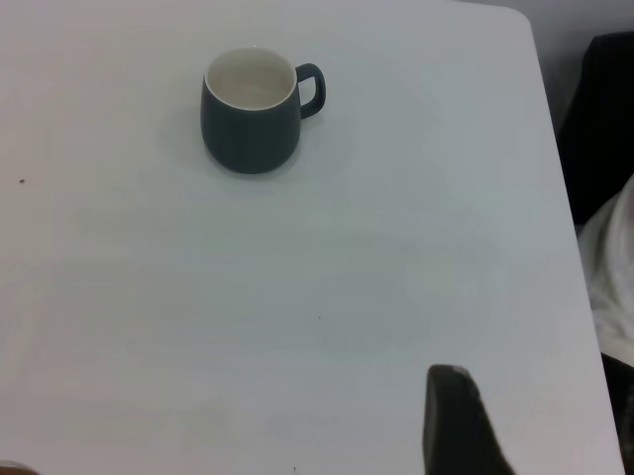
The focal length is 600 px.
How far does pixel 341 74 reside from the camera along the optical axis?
0.636 m

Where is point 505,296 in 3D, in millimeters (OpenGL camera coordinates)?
(166, -46, -518)

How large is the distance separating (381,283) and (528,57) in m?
0.339

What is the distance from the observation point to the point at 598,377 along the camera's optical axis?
19.19 inches

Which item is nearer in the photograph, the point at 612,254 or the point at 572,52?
the point at 612,254

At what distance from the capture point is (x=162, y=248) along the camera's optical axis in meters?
0.514

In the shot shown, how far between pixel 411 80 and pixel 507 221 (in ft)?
0.618

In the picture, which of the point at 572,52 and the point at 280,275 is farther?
the point at 572,52

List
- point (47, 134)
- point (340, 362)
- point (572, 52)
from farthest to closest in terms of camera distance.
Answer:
point (572, 52), point (47, 134), point (340, 362)

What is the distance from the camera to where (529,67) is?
0.664 metres

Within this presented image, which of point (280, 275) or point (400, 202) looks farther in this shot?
point (400, 202)

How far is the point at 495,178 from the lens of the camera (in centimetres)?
58.3

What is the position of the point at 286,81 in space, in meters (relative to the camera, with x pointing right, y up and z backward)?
(-0.022, 0.142, -0.533)

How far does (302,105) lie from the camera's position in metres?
0.597

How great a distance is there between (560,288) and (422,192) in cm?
14.7

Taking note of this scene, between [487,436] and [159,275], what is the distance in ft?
1.421

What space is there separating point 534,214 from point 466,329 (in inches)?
5.59

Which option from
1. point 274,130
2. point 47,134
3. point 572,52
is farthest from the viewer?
point 572,52

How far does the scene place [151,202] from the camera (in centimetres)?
53.7

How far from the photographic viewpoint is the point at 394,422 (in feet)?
1.497

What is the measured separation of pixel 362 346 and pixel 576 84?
59.2 cm

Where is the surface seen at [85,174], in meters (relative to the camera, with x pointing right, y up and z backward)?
(-0.203, 0.061, -0.546)

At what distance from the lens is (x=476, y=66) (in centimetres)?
65.8
